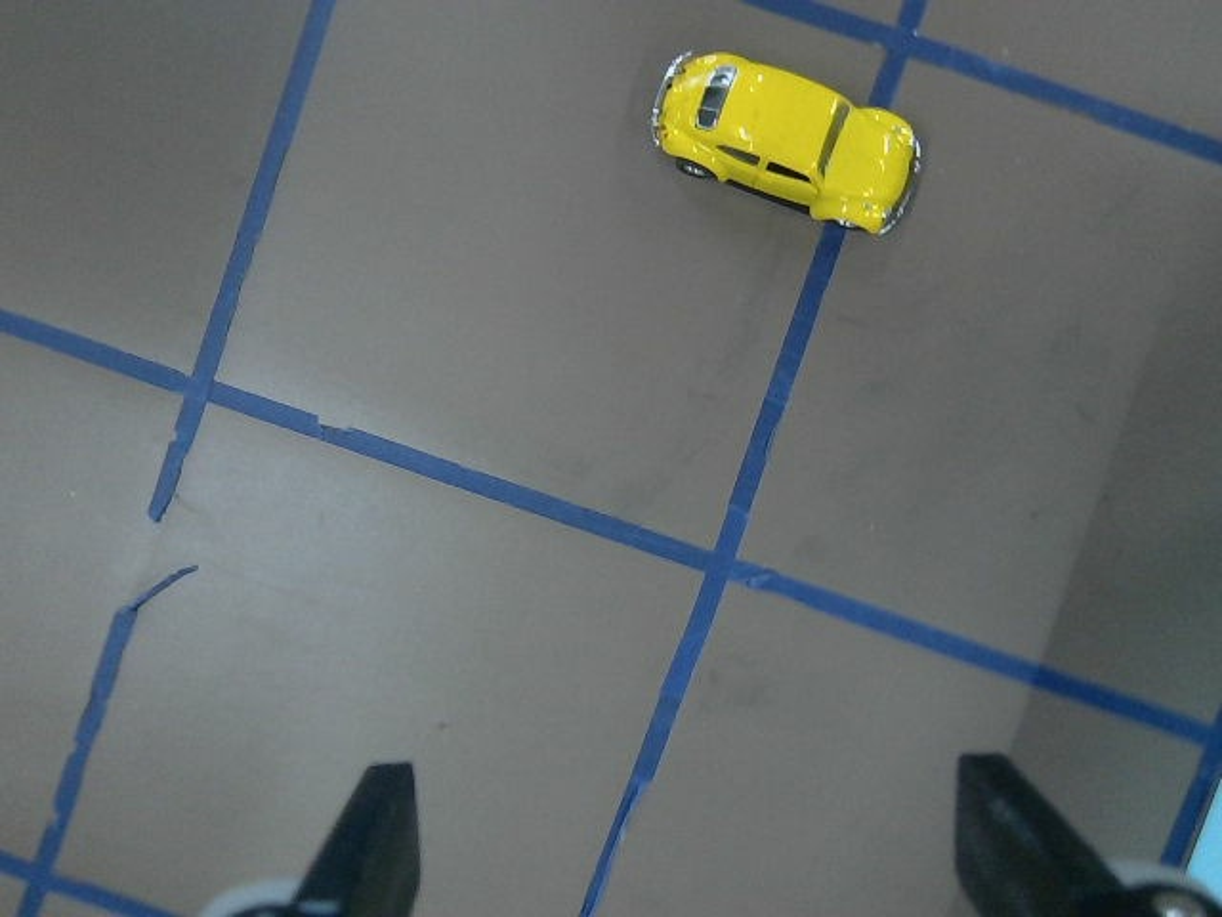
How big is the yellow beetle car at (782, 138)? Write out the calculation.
Real size ~ 11.5 cm
Opposite edges: (656, 95), (913, 183)
Size in the image = sqrt((913 - 656)**2 + (183 - 95)**2) = 272 px
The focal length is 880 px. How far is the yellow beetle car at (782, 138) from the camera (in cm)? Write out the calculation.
Distance from the camera = focal length * real size / size in the image = 880 * 11.5 / 272 = 37.2 cm
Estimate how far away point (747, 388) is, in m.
0.393
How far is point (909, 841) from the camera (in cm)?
40.1
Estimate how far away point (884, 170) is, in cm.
36.2
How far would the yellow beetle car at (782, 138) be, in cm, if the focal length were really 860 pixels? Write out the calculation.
Distance from the camera = focal length * real size / size in the image = 860 * 11.5 / 272 = 36.4 cm
